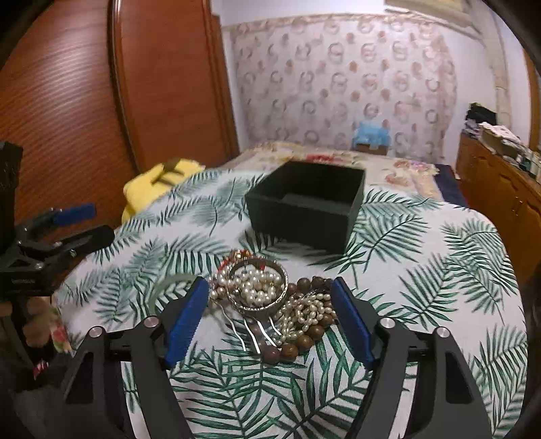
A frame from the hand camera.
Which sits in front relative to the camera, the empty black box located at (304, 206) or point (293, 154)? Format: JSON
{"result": "empty black box located at (304, 206)"}

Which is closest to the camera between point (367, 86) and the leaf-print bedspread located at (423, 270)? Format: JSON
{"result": "leaf-print bedspread located at (423, 270)"}

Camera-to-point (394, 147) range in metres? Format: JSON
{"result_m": 1.68}

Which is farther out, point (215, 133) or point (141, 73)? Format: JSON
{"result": "point (215, 133)"}

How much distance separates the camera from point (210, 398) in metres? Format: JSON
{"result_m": 0.12}

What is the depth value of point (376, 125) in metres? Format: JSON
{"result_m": 1.67}

